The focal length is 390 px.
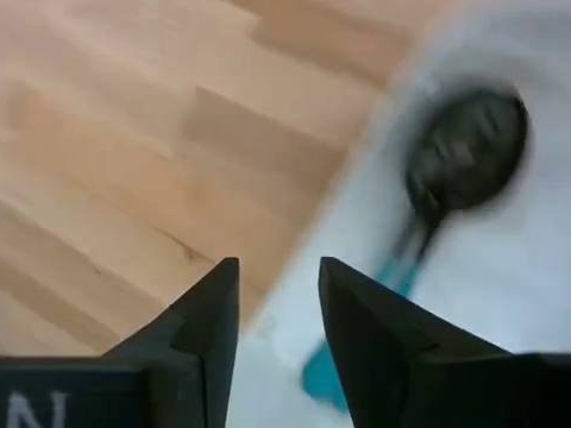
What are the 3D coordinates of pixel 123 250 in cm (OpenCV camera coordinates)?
(-10.5, 2.3, 24.0)

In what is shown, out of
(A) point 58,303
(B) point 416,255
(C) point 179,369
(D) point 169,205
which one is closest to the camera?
(C) point 179,369

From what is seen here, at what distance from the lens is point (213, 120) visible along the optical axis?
0.202 meters

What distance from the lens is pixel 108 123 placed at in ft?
0.723

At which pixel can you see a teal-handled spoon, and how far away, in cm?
(432,202), 18.1 cm

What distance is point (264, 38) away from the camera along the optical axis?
0.185 m

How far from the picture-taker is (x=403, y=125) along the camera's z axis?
0.176 metres

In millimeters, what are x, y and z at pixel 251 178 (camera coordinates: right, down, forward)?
(-18, -19, 204)

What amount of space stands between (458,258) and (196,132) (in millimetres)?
145

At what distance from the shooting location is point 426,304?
7.59 inches

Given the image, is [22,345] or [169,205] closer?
[169,205]

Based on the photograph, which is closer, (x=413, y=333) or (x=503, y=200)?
(x=413, y=333)

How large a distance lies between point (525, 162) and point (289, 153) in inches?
3.98

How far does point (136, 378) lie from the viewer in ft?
0.107

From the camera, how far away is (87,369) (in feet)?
0.105

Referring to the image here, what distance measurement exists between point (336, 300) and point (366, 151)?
0.348ft

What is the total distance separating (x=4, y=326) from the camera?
11.51 inches

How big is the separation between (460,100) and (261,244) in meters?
0.117
